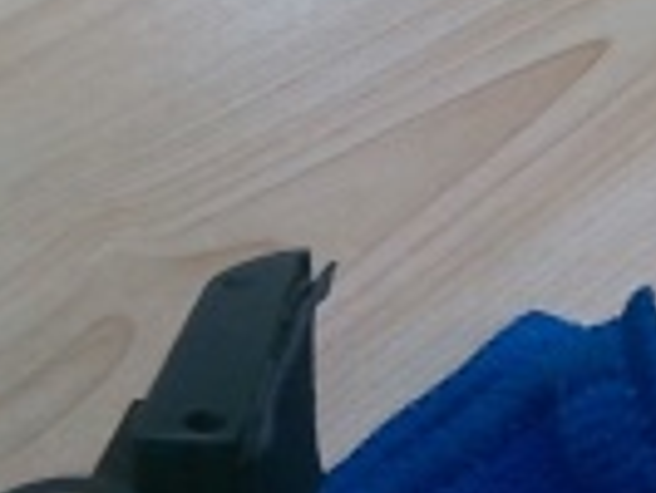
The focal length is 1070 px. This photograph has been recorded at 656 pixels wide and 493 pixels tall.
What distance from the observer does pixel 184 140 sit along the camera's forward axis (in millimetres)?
178

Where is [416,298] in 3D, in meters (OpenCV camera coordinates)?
(0.014, 0.008, 0.162)

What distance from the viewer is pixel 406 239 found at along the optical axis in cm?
16.7

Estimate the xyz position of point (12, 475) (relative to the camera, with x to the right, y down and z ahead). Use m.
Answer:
(-0.042, 0.031, 0.147)

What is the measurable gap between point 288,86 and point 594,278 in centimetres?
6.1

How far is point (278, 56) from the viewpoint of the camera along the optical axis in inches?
7.40

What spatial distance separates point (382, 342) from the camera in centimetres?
15.8

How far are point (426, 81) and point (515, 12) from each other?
0.079 ft

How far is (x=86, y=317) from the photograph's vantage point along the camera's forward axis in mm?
160

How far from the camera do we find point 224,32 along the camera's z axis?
19.1cm

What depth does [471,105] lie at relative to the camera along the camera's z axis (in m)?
0.182

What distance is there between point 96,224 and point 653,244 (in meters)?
0.087

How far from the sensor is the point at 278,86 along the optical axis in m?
0.184

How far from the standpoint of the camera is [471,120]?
18.1cm

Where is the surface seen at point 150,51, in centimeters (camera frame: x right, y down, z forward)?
(-3.0, -3.3, 18.8)
